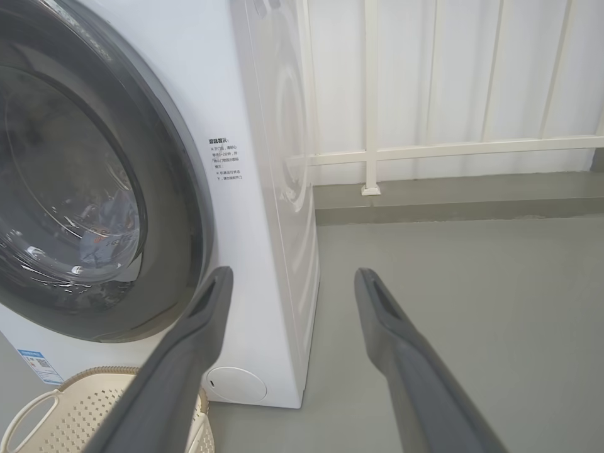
depth check: the spot at pixel (145, 74) beyond the spot at pixel (526, 45)? Write 1 for yes and 0 for no.

0

Between the spot at pixel (272, 100) and the spot at pixel (409, 117), what's the distance?

roughly 98.0 cm

Is it more than 20 cm from the camera to the spot at pixel (160, 187)? Write 1 for yes and 0 for no.

1

I'd like the distance from the camera to the spot at pixel (272, 100).

roughly 42.9 cm

From where this photo was taken, how far away is the spot at pixel (409, 117)?

roughly 125.8 cm

